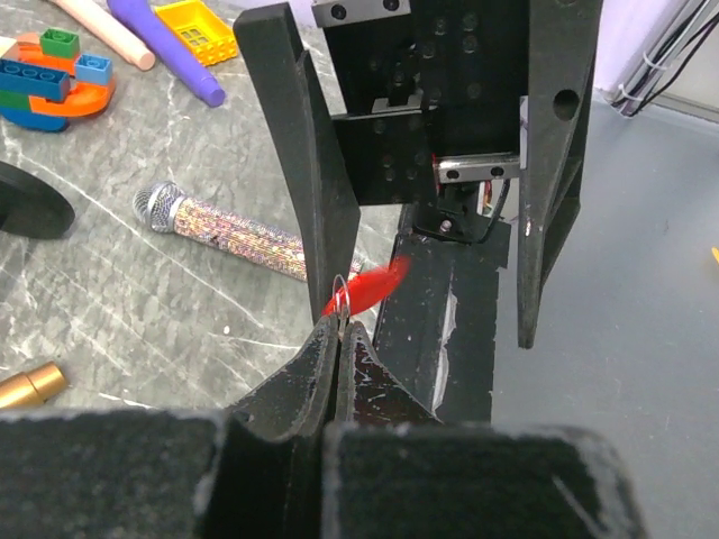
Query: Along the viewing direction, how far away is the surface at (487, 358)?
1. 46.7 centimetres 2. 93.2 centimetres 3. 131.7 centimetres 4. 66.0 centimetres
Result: 1
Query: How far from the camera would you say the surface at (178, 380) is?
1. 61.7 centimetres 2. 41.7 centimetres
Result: 2
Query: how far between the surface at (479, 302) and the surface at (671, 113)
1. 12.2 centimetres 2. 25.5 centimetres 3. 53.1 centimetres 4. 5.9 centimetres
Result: 3
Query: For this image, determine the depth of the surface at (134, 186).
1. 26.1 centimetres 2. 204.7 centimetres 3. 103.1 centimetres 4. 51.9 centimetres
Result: 4
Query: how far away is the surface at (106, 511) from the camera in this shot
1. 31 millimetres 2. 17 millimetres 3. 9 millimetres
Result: 1
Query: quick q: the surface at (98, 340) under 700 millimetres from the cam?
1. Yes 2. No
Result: 1
